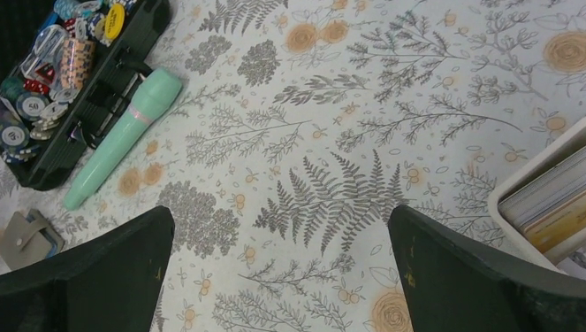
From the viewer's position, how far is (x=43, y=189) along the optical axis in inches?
20.97

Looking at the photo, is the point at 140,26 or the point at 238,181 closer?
the point at 238,181

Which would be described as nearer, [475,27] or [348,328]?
[348,328]

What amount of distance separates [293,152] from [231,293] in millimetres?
158

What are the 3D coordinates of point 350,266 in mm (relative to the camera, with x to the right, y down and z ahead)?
(51, 90, 345)

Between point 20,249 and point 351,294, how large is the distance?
0.464m

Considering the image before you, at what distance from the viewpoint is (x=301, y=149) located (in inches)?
15.86

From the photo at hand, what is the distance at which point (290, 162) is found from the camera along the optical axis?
0.404 meters

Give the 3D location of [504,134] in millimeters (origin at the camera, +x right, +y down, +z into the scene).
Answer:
(178, -27, 324)

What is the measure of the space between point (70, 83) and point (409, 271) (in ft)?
1.783

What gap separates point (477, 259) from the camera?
89mm

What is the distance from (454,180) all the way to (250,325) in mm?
231

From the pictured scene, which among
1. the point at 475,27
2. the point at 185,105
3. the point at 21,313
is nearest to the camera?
the point at 21,313

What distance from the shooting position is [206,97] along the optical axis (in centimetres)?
48.5

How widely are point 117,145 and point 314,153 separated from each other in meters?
0.262

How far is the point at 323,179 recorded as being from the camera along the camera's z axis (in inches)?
15.03

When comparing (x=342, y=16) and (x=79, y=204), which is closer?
(x=342, y=16)

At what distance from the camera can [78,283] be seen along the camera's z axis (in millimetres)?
79

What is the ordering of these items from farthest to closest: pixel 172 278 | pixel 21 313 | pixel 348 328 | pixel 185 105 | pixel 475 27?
pixel 185 105
pixel 172 278
pixel 475 27
pixel 348 328
pixel 21 313

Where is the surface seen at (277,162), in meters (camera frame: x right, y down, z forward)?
(-0.016, -0.004, 0.410)

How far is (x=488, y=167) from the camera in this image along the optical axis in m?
0.322

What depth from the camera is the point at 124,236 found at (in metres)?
0.104

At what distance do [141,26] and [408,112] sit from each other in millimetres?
388
